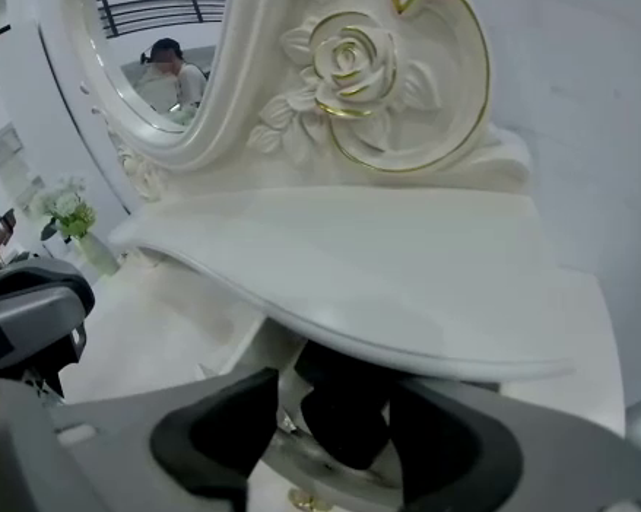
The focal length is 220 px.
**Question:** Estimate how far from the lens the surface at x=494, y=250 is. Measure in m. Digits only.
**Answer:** 0.102

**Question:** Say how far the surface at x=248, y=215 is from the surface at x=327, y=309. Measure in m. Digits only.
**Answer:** 0.151

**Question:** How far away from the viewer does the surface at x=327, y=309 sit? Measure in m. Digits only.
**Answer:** 0.106

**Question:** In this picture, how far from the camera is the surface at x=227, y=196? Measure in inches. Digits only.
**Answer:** 11.3

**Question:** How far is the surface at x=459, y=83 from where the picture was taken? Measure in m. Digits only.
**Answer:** 0.101

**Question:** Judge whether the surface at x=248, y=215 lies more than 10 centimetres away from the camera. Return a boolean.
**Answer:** True

